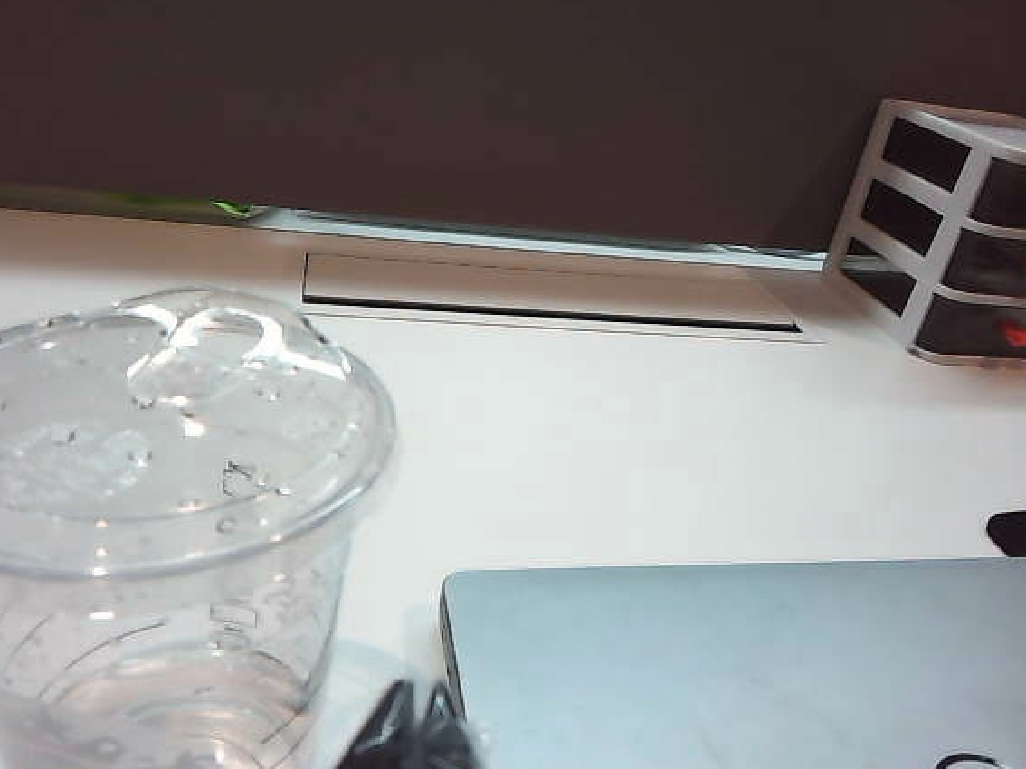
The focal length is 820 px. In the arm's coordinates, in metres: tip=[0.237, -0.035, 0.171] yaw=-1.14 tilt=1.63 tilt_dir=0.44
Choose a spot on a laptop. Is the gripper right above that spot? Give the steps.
Laptop: pixel (757, 683)
Going straight down, the gripper lands: below the image
Offset right in the image ≈ 0.115 m
Offset up in the image ≈ 0.147 m
Image right, in the arm's axes = (cos(yaw), sin(yaw)) = (cos(-1.14), sin(-1.14)) = (0.418, -0.909)
Image up, in the arm's axes = (-sin(yaw), cos(yaw)) = (0.909, 0.418)
Move = offset right × image right + offset up × image up = 0.115 × (0.418, -0.909) + 0.147 × (0.909, 0.418) = (0.182, -0.043) m
Goal = tip + move = (0.237, -0.035) + (0.182, -0.043) = (0.419, -0.078) m
Length of the move = √(0.182² + (-0.043)²) = 0.187 m
Lined up (within 0.02 m)? 0.187 ≥ 0.02, so no
